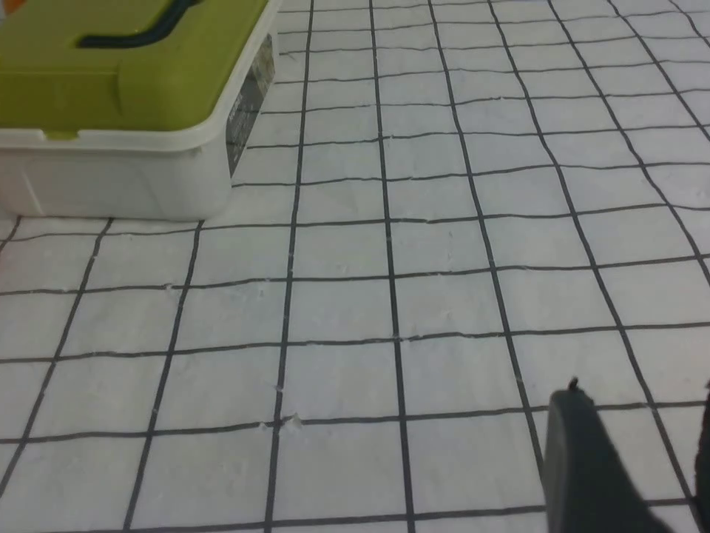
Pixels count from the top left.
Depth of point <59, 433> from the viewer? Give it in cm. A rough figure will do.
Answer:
Approximately 28 centimeters
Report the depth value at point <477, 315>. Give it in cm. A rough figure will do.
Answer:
Approximately 31 centimeters
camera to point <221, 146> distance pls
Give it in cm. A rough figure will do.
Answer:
Approximately 36 centimeters
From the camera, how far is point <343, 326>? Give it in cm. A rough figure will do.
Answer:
Approximately 31 centimeters
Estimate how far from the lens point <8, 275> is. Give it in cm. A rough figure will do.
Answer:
Approximately 36 centimeters
